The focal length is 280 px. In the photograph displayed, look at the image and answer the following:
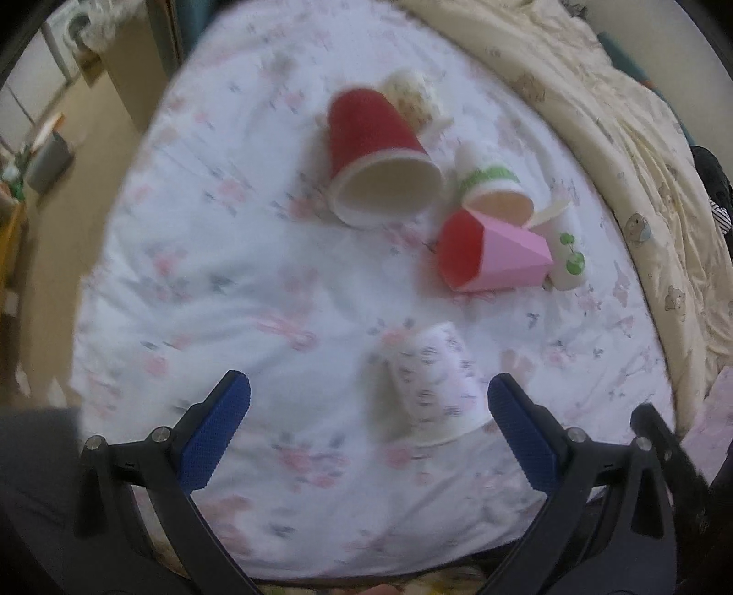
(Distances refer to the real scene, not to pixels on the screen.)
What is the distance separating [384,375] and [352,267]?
0.294 ft

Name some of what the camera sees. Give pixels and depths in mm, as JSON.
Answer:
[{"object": "green-banded cup", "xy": [492, 188], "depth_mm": 202}, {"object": "floral bed sheet", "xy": [228, 283], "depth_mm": 199}, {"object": "pink faceted cup", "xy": [494, 254], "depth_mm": 192}, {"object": "red cup", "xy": [375, 151], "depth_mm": 166}]

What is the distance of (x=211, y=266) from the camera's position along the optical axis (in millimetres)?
199

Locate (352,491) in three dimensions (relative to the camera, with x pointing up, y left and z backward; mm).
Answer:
(-149, 12, -175)

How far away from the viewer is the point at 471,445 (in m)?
0.202

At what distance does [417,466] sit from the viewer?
7.63 inches

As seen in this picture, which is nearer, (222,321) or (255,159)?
(222,321)

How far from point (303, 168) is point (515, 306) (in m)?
0.240

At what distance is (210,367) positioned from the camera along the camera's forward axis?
179 mm

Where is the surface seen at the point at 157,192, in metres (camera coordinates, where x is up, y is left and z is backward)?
(0.091, 0.189, -0.188)

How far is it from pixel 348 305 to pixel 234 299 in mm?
90

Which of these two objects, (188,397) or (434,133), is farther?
(434,133)

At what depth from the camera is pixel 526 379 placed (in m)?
0.232

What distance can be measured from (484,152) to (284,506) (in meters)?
0.344

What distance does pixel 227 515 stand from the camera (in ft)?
0.488

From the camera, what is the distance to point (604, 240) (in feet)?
0.971

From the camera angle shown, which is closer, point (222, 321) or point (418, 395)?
point (418, 395)

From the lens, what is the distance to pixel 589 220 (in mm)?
296
